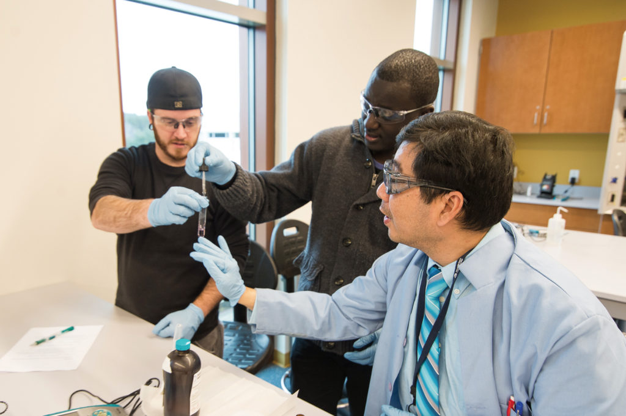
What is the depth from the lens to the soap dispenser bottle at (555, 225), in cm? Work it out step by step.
Edge pixels: (559, 206), (553, 243)
Real size parallel to the image plane ≈ 25.3 cm
Apparent size = √((559 - 553)² + (243 - 206)²) = 37 px
Focal length ≈ 380 px
Depth = focal length · real size / apparent size = 380 · 25.3 / 37 = 259.8 cm
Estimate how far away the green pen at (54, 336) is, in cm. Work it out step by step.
Edge pixels: (31, 345), (74, 327)
Real size parallel to the image plane ≈ 15.2 cm
Apparent size = √((74 - 31)² + (345 - 327)²) = 47 px
Depth = focal length · real size / apparent size = 380 · 15.2 / 47 = 122.9 cm
